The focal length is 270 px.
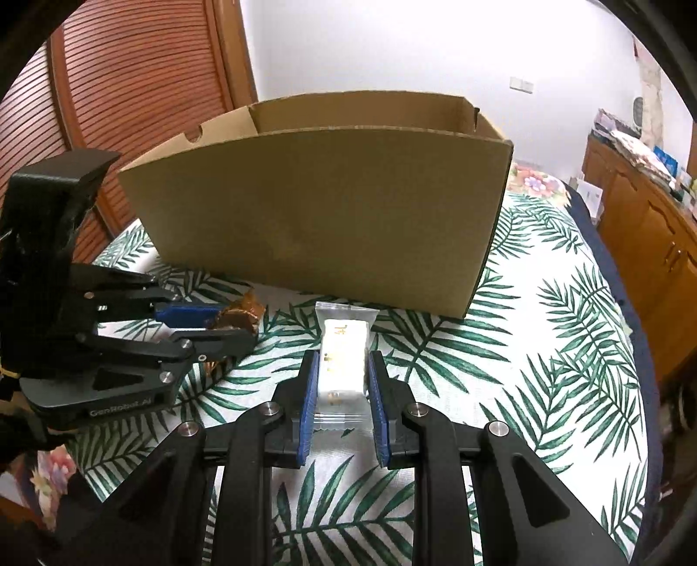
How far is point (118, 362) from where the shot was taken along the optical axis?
0.094 meters

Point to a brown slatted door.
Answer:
(131, 87)

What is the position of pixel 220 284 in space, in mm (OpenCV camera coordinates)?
(-108, -3, 225)

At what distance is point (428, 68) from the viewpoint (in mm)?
1241

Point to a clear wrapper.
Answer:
(342, 355)

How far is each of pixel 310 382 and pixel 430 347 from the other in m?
0.096

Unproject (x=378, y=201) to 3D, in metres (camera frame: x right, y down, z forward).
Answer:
(0.019, -0.043, 0.128)

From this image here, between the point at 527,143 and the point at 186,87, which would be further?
the point at 527,143

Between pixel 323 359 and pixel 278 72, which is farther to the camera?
pixel 278 72

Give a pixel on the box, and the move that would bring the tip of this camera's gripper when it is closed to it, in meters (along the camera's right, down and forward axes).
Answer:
(323, 227), offset (-0.012, -0.072, 0.022)

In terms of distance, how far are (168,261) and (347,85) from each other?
1889 millimetres

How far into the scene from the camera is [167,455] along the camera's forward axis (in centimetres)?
5.4

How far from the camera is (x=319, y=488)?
4.36 inches

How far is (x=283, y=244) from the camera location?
0.566 ft

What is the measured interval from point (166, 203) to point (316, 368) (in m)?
0.180

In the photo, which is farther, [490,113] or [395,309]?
[490,113]

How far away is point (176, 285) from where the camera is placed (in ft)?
0.765

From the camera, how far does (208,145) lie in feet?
0.412

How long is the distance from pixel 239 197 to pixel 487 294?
191 mm

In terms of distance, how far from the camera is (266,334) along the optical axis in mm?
184
